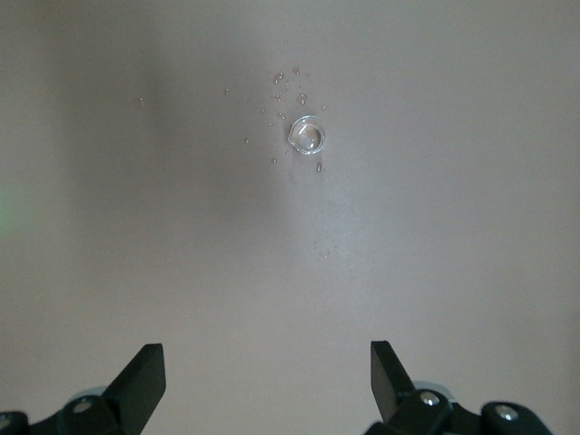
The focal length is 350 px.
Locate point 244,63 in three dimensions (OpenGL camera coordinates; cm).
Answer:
(-7.1, 23.1, -52.0)

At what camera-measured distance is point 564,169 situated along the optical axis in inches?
20.91

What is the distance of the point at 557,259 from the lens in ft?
1.805

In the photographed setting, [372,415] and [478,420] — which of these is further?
[372,415]

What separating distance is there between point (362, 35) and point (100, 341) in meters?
0.641

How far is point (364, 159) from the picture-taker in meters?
0.535

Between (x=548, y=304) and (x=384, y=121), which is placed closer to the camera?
(x=384, y=121)

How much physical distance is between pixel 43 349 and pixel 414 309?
24.51 inches

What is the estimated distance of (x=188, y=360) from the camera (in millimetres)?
584

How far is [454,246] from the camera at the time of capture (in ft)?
1.803

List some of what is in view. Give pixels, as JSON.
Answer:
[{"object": "small clear glass", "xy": [308, 137]}]

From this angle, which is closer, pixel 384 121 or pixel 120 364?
pixel 384 121

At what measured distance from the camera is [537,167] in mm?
531

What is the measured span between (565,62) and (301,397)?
661 mm

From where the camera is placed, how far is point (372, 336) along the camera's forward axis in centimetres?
57.2

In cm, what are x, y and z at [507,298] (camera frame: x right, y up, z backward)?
(34.6, -12.8, -56.0)

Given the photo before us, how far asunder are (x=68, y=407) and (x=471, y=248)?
568mm

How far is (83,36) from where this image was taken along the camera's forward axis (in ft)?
1.708
